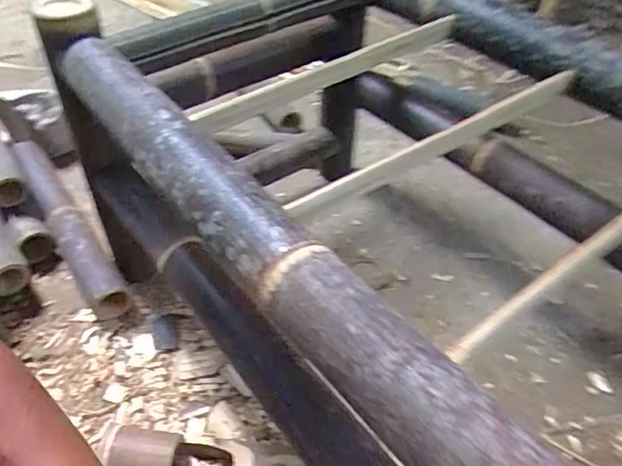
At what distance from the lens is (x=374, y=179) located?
0.47 m

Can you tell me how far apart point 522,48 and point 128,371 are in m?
0.68

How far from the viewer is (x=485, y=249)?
950mm

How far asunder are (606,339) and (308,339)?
686mm

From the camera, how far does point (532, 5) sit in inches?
59.42

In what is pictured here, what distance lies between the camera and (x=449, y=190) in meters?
1.07

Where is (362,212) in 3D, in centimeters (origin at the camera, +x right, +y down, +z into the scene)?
(9.6, -3.8, 98.6)

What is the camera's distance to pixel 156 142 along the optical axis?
45.0 cm

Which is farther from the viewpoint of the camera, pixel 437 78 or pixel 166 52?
pixel 437 78

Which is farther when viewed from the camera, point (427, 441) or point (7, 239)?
point (7, 239)

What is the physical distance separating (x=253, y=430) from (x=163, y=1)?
1258mm

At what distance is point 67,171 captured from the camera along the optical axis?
1.01m

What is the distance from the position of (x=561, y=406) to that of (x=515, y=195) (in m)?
0.31

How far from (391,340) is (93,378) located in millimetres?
573

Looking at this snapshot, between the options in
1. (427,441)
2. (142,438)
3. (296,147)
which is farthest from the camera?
(296,147)

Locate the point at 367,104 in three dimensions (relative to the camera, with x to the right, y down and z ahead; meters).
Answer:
(0.105, -0.242, 0.991)

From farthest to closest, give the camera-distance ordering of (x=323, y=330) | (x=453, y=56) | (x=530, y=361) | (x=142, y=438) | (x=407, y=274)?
(x=453, y=56) → (x=407, y=274) → (x=530, y=361) → (x=142, y=438) → (x=323, y=330)

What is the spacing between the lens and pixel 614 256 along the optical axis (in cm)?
64.2

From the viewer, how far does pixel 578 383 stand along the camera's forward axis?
30.65 inches

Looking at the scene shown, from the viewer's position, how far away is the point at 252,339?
51.9cm

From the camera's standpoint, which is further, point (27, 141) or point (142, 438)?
point (27, 141)

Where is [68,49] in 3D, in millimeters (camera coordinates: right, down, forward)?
(-259, -197, 531)

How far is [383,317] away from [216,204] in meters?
0.16
